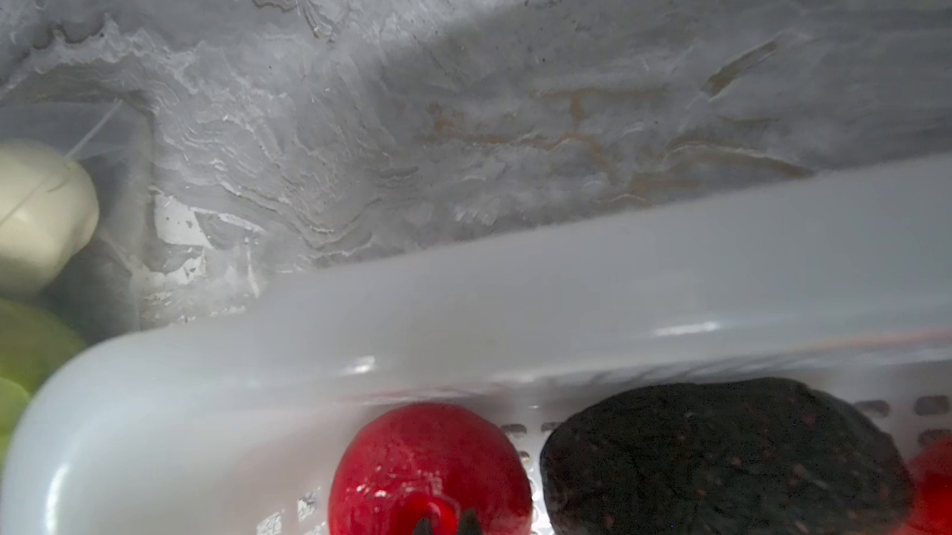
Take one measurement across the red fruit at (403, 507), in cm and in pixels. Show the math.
True span ≈ 5.8 cm
Edge pixels: (329, 525), (528, 478)
Span in pixels = √((528 - 329)² + (525 - 478)²) = 204 px
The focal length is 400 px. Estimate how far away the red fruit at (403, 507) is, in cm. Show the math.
Depth = focal length · true span / span in pixels = 400 · 5.8 / 204 = 11.4 cm
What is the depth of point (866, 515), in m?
0.090
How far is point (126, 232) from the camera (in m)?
0.195
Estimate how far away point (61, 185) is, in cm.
16.8
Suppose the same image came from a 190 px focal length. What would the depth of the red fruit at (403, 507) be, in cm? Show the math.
Depth = focal length · true span / span in pixels = 190 · 5.8 / 204 = 5.4 cm
